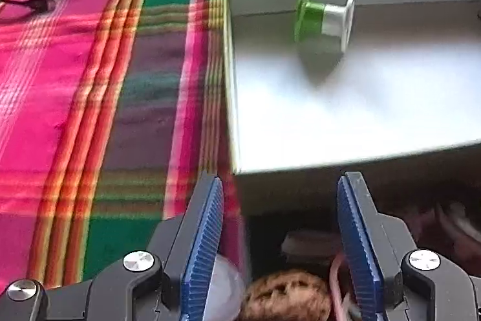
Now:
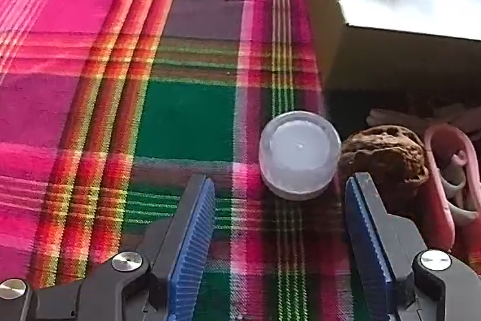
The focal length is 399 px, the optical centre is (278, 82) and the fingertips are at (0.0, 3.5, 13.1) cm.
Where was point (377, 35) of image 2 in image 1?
[270, 177]
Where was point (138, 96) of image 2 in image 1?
[82, 233]
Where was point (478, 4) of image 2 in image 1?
[433, 70]
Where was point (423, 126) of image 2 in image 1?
[331, 258]
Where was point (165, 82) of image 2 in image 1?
[104, 218]
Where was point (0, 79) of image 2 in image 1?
out of view
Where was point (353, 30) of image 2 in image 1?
[242, 178]
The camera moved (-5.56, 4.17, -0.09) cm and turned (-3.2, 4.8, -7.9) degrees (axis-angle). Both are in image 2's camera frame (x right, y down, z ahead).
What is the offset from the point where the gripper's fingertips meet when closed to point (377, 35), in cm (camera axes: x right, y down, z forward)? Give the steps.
Same point in image 1: (270, 177)
Lens distortion: small
Corrected for the turn = (270, 177) rotated by (3.2, -4.8, 7.9) degrees = (225, 150)
Disparity in x = 225 − 377 = -152 px
Pixels from centre = 225 − 278 = -53 px
Depth = (focal length × move right − pixels from centre × move ahead) ÷ disparity = (399 × (-5.56) − (-53) × (-0.09)) ÷ (-152) = (-2218.44 − 4.77) ÷ (-152) = -2223.21 ÷ (-152) = 14.6 cm
Right of the camera = (x − centre x) × depth ÷ focal length = (377 − 278) × 14.6 ÷ 399 = 3.6 cm
Down from the camera = (y − centre y) × depth ÷ focal length = (35 − 82) × 14.6 ÷ 399 = -1.7 cm
Offset = (right, down, depth) − fingertips = (3.6, -1.7, 14.6) − (0.0, 3.5, 13.1) = (3.6, -5.2, 1.5) cm
Is that point where the fingertips would close? no
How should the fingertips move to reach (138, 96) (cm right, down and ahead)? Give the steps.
Same point in image 1: (82, 233)
Lens distortion: too large to triangulate
Depth ≈ 15.5 cm
Right of the camera ≈ -5.7 cm
Down from the camera ≈ 0.5 cm
Offset = (right, down, depth) − fingertips = (-5.7, 0.5, 15.5) − (0.0, 3.5, 13.1) = (-5.7, -3.0, 2.4) cm
Is that point where the fingertips would close? no
